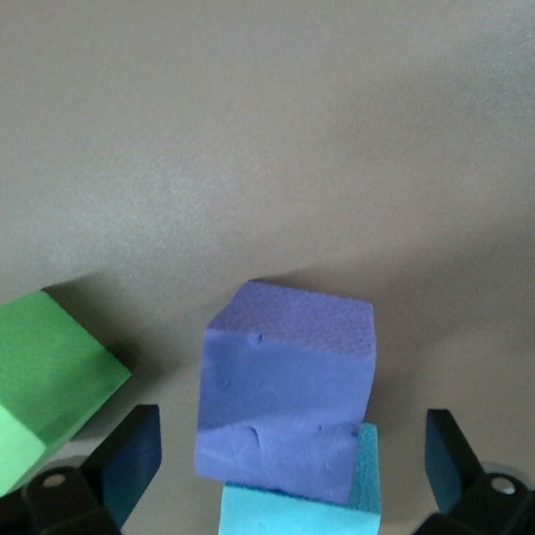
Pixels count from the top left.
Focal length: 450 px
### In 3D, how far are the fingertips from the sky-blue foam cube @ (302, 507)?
About 2.8 cm.

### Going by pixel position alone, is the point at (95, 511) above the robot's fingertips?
No.

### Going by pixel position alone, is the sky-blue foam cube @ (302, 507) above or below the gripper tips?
Below.

